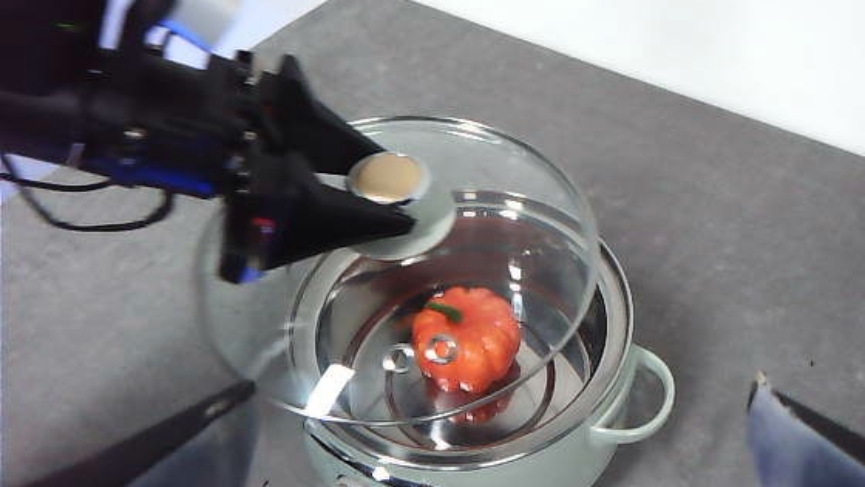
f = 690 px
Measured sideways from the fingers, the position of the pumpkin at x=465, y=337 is 0.028 m left.
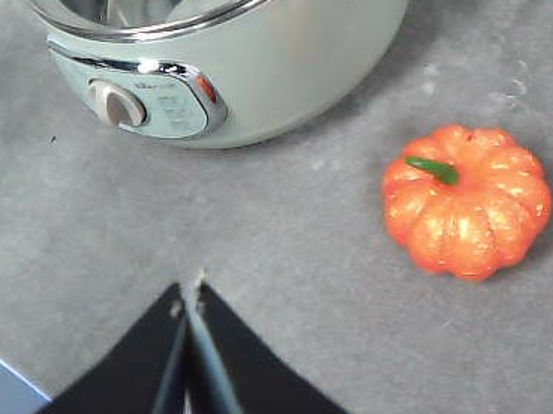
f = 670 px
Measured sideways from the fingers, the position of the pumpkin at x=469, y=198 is 0.142 m right.
